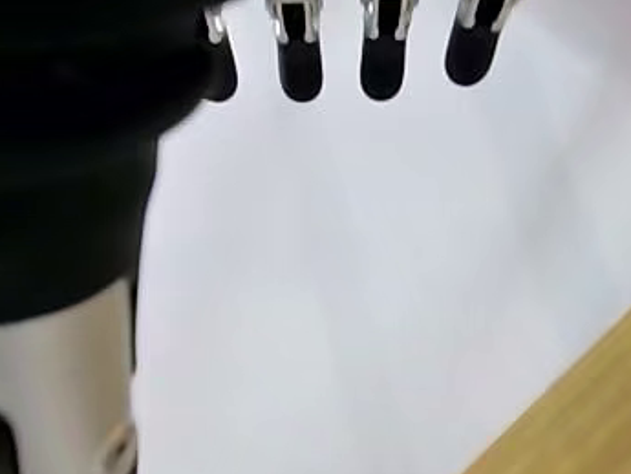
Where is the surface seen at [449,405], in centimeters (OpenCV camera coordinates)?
(8.0, 10.1, 35.4)

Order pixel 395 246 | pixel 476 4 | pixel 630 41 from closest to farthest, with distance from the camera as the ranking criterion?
1. pixel 476 4
2. pixel 630 41
3. pixel 395 246

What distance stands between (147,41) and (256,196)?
37.8 centimetres

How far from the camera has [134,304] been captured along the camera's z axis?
64 mm

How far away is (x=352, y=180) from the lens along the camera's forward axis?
381 mm

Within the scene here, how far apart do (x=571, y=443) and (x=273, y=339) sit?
21.5 centimetres

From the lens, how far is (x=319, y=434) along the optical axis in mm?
412

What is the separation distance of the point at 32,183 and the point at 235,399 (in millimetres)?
431

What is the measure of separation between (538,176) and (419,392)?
150 mm

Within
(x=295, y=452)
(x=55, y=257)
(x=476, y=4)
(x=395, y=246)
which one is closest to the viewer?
(x=55, y=257)

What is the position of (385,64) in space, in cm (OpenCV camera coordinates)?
(2.0, -5.0, 16.2)

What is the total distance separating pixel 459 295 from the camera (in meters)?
0.346

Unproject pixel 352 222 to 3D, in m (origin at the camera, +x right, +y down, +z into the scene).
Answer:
(0.025, -0.010, 0.384)

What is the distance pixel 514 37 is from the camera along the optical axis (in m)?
0.315

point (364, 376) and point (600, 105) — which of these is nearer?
point (600, 105)

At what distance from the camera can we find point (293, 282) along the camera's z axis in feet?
1.360

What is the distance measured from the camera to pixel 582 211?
0.998ft

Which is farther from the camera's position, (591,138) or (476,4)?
(591,138)

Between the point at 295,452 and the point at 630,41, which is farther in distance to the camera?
the point at 295,452

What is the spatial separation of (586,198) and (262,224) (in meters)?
0.218

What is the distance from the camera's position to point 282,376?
0.427 metres

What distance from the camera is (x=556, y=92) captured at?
1.002 feet

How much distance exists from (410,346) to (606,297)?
11.7 centimetres
